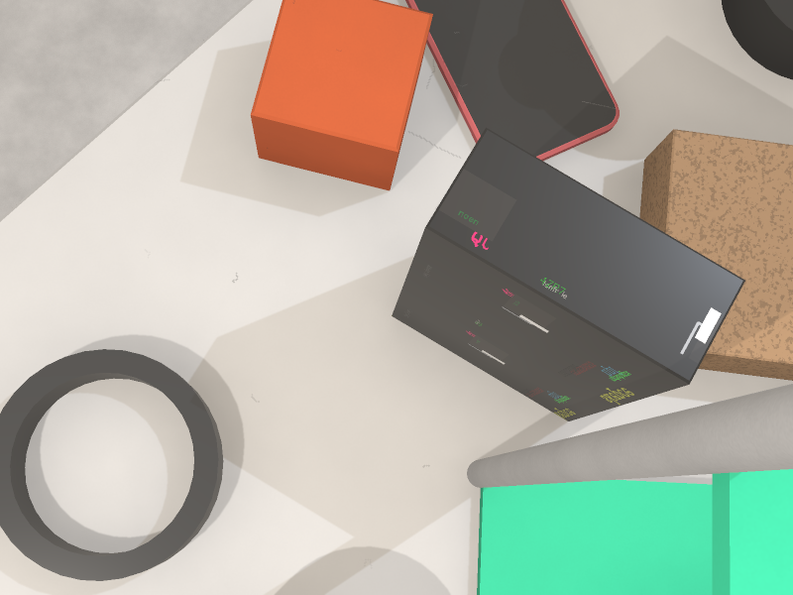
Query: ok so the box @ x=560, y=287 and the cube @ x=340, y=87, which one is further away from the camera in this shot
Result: cube
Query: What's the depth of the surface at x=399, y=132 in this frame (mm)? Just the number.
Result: 465
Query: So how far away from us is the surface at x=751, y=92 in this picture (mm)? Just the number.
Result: 545
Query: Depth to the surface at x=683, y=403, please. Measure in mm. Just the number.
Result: 517
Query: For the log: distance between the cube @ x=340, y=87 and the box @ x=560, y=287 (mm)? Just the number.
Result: 166
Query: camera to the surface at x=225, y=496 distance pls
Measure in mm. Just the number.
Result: 496
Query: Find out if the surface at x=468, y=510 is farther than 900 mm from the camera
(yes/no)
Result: No
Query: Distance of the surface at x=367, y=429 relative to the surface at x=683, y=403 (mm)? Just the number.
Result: 145
